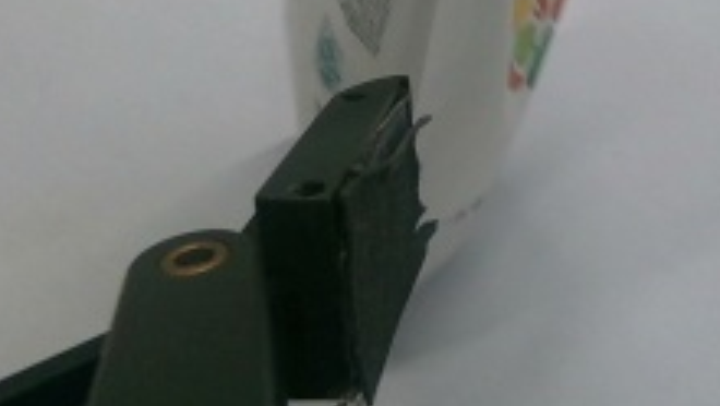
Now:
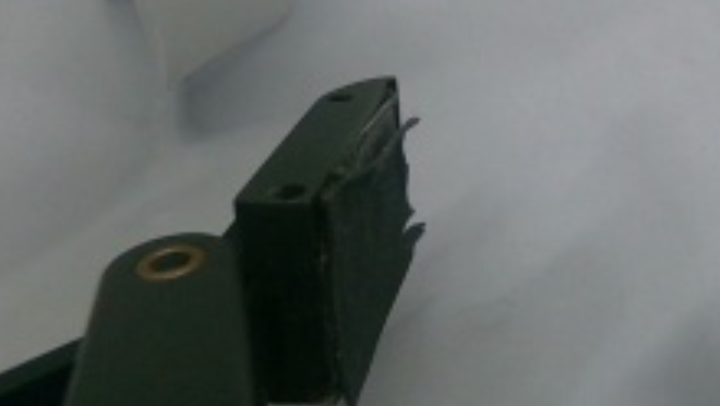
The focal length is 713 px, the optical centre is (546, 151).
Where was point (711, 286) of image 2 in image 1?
out of view
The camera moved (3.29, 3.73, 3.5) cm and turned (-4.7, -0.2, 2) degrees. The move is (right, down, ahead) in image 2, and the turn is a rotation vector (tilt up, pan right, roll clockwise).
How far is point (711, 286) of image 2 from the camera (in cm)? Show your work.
Match in image 1: out of view, so can't triangulate
Estimated depth ~ 12.9 cm
